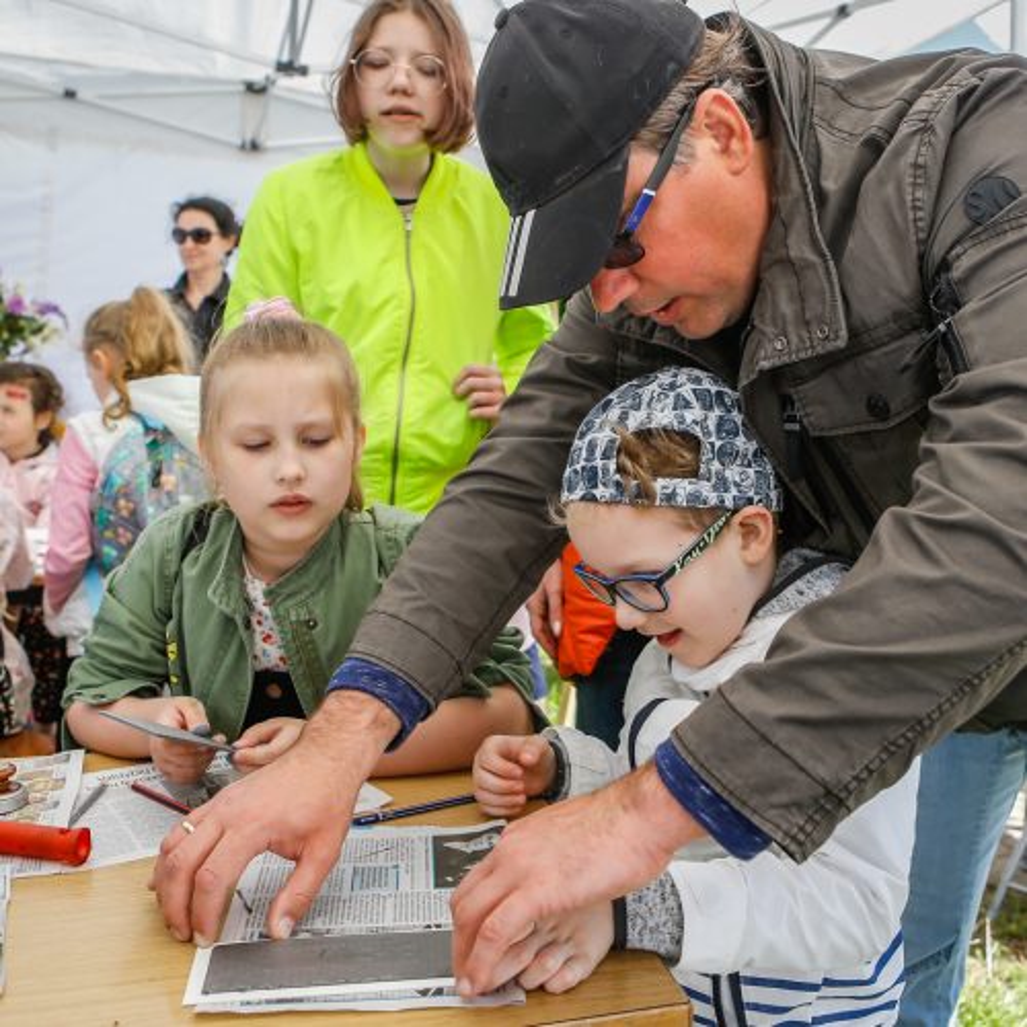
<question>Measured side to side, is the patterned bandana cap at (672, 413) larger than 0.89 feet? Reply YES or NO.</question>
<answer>NO</answer>
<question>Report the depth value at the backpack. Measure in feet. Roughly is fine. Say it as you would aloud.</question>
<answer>eleven feet</answer>
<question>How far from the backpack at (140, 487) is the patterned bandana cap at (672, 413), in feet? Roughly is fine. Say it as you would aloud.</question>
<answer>six feet</answer>
